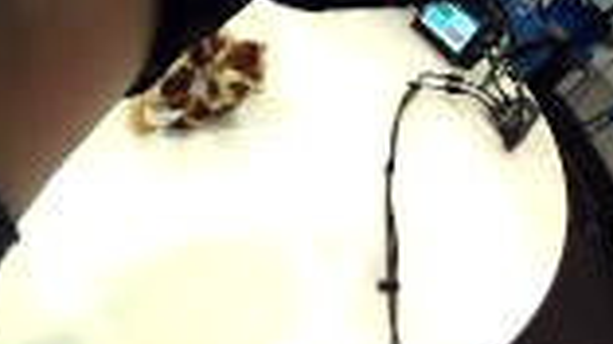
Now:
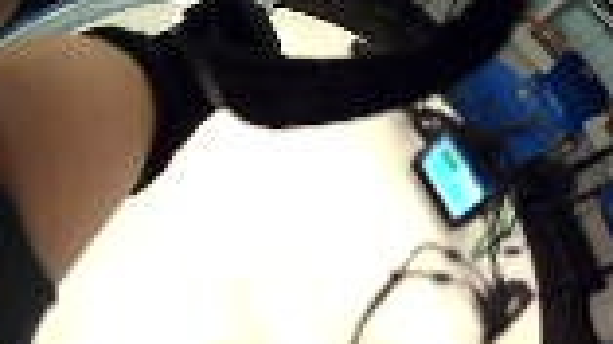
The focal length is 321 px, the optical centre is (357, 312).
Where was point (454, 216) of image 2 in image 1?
[457, 53]
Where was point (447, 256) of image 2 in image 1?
[456, 79]
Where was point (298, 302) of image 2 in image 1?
[325, 73]
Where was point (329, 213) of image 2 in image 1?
[347, 36]
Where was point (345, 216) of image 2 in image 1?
[360, 40]
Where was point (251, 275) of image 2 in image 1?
[284, 56]
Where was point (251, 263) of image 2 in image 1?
[283, 51]
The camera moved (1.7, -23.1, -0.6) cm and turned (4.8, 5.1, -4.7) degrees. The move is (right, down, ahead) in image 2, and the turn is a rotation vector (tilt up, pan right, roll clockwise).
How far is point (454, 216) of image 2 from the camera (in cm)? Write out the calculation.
In image 1: (457, 53)
Lens distortion: too large to triangulate
Estimated depth: about 43.5 cm
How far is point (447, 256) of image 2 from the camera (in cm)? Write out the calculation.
In image 1: (456, 79)
Lens distortion: too large to triangulate
Estimated depth: about 43.9 cm
